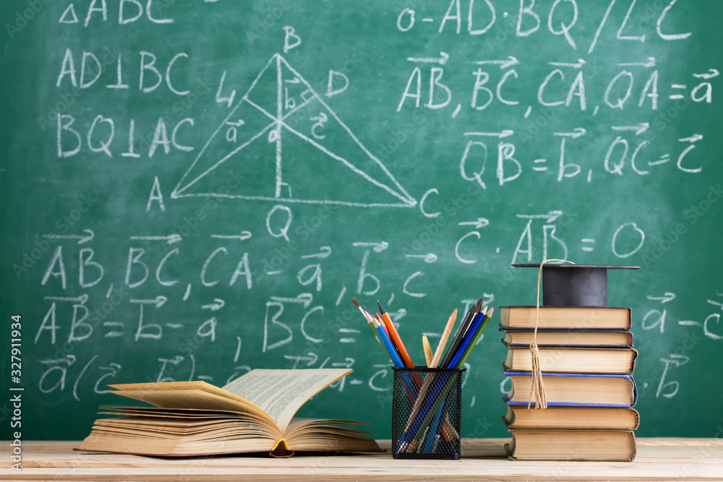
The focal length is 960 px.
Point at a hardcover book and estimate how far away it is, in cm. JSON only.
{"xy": [572, 359], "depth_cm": 103.2}
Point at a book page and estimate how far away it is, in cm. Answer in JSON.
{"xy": [283, 389], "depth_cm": 111.9}
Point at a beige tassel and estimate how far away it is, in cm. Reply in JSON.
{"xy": [536, 352], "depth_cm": 101.3}
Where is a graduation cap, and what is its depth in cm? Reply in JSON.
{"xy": [575, 283], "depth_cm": 104.6}
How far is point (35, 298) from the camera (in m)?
1.41
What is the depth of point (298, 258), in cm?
142.9
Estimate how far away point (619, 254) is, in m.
1.42
